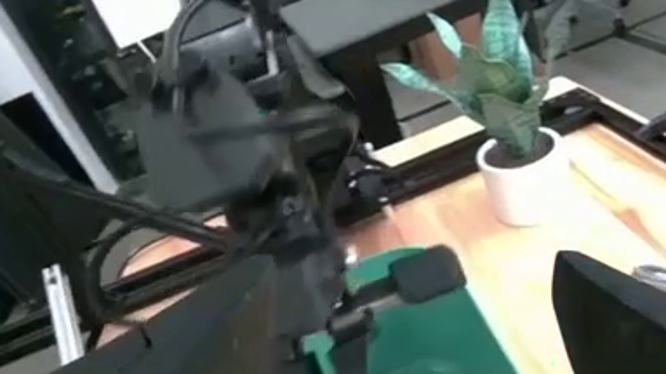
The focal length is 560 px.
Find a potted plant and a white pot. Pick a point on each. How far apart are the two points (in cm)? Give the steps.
Potted plant: at (498, 91), depth ≈ 54.9 cm
White pot: at (527, 188), depth ≈ 60.4 cm
Difference across the image ≈ 10.6 cm
Depth difference = 60.4 - 54.9 = 5.5 cm
Distance = sqrt(difference across the image^2 + depth difference^2) = sqrt(10.6^2 + 5.5^2) = 11.9 cm
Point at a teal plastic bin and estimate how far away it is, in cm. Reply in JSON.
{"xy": [439, 359], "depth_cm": 48.8}
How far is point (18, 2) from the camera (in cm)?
325.0
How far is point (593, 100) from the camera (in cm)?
78.5
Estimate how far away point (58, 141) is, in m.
3.375
